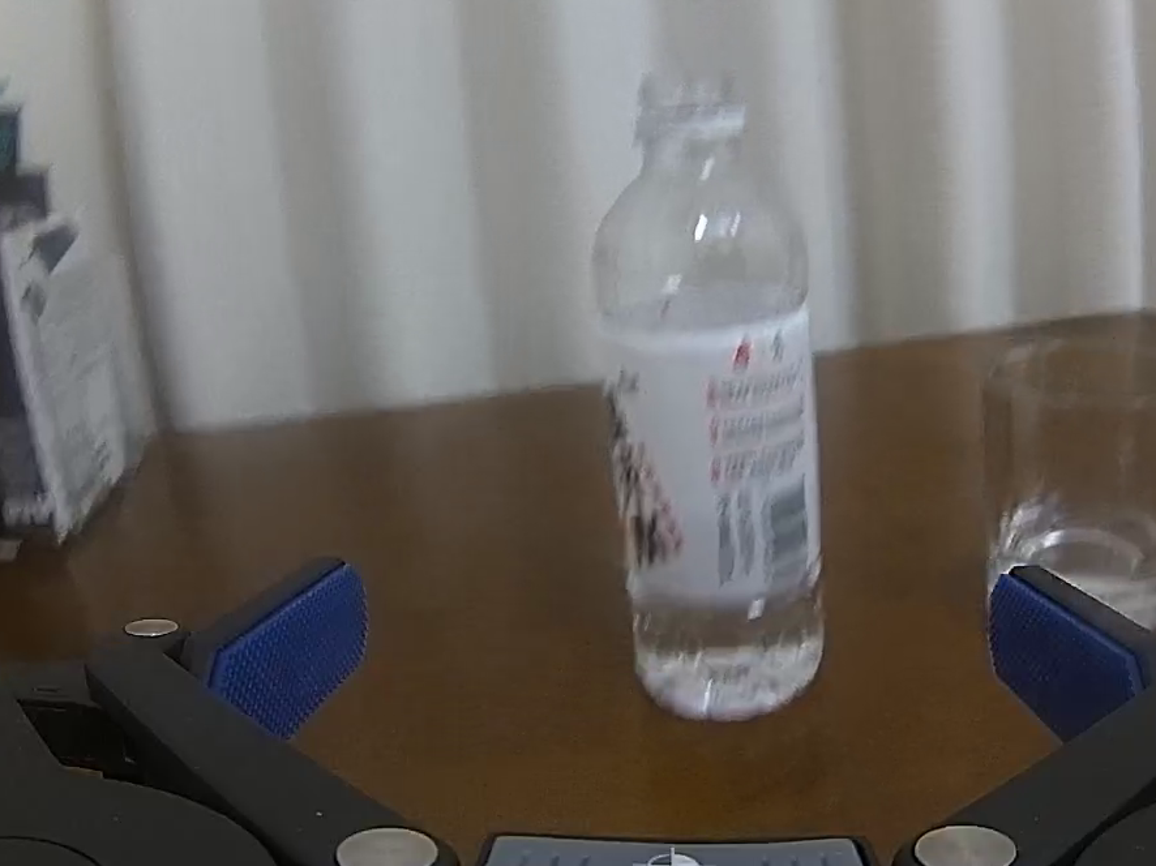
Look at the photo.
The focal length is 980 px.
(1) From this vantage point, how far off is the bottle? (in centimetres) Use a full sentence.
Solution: The bottle is at a depth of 24.8 centimeters.
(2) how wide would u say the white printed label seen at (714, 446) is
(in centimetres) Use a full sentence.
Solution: The breadth of the white printed label seen at (714, 446) is about 5.5 centimeters.
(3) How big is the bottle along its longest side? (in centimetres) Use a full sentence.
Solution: The physical length of the bottle comes to roughly 18.1 centimeters.
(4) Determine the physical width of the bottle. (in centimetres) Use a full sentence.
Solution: The breadth of the bottle is about 5.4 centimeters.
